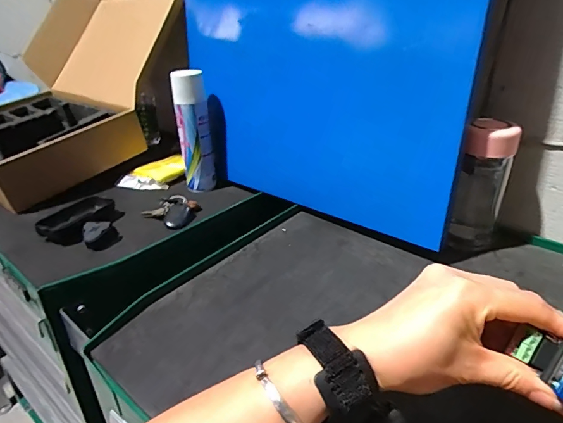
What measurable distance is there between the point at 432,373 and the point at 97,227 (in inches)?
18.10

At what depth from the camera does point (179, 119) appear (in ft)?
2.069

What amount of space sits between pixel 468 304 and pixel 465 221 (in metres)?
0.305

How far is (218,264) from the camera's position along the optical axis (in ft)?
1.610

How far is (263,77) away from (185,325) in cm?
55.4

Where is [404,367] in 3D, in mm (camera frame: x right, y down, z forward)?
(74, 94, 237)

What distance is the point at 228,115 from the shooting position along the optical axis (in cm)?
65.7

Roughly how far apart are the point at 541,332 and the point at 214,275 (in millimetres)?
334

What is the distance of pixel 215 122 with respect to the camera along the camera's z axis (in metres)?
0.648

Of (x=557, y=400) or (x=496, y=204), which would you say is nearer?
(x=557, y=400)

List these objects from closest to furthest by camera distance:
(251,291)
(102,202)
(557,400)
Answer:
1. (557,400)
2. (251,291)
3. (102,202)

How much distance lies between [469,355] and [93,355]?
32.3 cm

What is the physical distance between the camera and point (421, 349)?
0.771 ft

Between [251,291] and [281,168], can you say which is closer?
[251,291]

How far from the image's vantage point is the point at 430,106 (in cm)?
97.3

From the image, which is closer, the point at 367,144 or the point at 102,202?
the point at 102,202

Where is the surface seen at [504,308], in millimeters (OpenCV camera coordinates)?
(132, 57, 233)

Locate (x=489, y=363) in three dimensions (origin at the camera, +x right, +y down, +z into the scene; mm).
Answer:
(127, 93, 239)

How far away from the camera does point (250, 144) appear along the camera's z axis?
28.94 inches

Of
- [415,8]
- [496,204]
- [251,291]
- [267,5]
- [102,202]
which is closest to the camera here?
[251,291]

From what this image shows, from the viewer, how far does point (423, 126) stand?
0.993 metres

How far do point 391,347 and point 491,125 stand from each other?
33.5 centimetres

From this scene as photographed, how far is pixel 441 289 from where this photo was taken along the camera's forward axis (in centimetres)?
24.3
